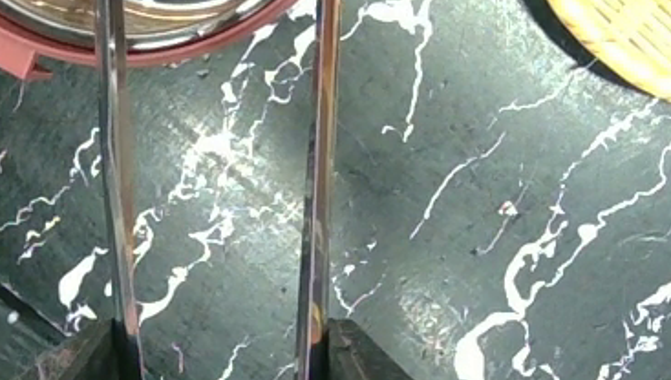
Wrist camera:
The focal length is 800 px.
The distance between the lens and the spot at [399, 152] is 312 mm.
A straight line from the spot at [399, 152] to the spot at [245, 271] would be 78 mm long.
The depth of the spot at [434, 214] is 317 mm.
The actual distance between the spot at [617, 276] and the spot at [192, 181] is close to 172 mm.
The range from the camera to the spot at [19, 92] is 309 mm.
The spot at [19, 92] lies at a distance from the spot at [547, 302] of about 227 mm.
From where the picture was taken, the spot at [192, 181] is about 316 mm away.
